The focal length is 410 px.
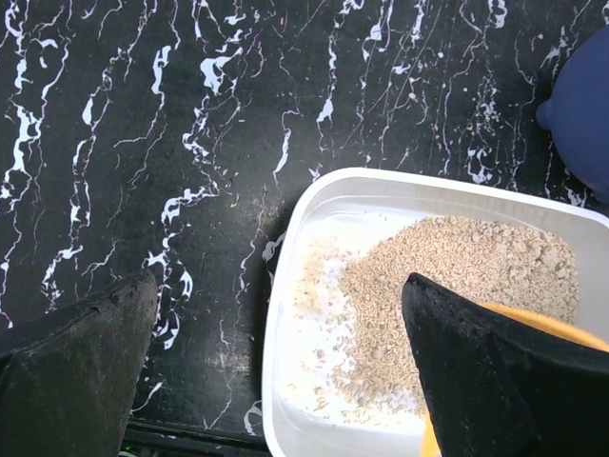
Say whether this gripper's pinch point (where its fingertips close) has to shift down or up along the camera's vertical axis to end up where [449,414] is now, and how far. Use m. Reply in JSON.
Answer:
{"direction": "down", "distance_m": 0.030}

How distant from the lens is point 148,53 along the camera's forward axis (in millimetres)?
410

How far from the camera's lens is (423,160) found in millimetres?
465

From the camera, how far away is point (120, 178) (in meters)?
0.396

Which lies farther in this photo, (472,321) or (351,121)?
(351,121)

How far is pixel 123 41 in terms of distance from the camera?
406 mm

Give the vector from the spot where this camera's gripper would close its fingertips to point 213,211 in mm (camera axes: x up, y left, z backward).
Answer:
(36, 83, -264)

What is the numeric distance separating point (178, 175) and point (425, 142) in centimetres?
27.2

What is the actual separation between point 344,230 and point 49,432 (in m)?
0.371

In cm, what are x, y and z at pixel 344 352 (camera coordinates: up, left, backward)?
(-12.8, -4.1, -42.7)

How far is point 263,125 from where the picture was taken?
430mm

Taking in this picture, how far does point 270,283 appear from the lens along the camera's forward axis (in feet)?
1.379

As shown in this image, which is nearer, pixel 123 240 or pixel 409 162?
pixel 123 240

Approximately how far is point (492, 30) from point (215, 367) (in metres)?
0.493

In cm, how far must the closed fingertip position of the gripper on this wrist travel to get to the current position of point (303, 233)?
27.7

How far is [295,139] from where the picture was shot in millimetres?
436

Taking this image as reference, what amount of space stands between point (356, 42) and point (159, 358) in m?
0.393

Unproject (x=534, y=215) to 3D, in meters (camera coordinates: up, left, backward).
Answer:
(0.013, -0.231, -0.424)

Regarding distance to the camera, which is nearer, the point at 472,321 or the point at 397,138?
the point at 472,321

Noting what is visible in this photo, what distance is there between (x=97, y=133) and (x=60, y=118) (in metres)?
0.038

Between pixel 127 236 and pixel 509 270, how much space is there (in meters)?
0.401

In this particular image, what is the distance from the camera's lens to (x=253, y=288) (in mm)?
416

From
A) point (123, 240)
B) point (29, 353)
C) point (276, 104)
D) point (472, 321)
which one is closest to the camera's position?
point (29, 353)

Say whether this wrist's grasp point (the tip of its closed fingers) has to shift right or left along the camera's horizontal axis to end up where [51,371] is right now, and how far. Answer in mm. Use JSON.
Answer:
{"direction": "left", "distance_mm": 42}

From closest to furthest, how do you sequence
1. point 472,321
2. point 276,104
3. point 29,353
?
point 29,353
point 472,321
point 276,104

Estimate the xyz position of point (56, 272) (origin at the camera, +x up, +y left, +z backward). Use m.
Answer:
(-0.042, 0.237, -0.379)

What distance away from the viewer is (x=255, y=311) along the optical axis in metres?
0.415
